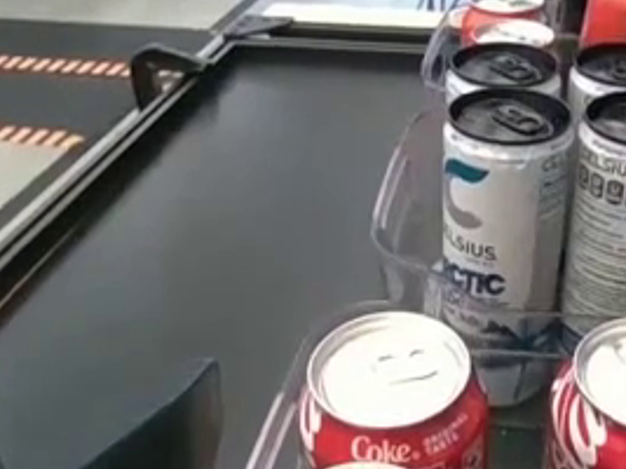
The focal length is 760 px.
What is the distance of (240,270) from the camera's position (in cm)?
52.2

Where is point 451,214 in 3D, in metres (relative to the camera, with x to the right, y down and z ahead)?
(0.062, -0.009, 0.336)

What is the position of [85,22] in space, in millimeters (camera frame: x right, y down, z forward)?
(-1041, -989, 3783)

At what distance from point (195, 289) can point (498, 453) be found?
232 millimetres

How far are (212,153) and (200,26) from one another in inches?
122.22

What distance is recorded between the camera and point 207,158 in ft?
2.156

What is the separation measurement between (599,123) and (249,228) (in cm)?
30.5

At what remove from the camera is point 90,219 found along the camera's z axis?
1.961 ft

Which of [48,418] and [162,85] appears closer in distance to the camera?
[48,418]

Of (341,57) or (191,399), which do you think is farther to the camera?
(341,57)

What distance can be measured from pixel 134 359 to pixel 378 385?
0.251 meters

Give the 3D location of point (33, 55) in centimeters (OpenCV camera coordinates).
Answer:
(-116.9, -76.3, 348.1)

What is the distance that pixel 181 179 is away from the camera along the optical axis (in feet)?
2.083

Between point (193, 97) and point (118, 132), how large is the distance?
98 millimetres

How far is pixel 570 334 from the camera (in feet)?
1.160

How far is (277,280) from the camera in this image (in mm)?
510

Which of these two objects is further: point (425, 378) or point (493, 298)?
point (493, 298)

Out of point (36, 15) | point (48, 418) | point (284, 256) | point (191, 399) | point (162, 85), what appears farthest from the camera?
point (36, 15)

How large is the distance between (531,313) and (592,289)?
0.031 metres

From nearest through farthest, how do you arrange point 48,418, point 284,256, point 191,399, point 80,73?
point 191,399 → point 48,418 → point 284,256 → point 80,73

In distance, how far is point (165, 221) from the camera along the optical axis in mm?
584

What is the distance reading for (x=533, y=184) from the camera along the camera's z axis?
0.309 meters

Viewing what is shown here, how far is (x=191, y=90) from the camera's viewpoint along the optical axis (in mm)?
756
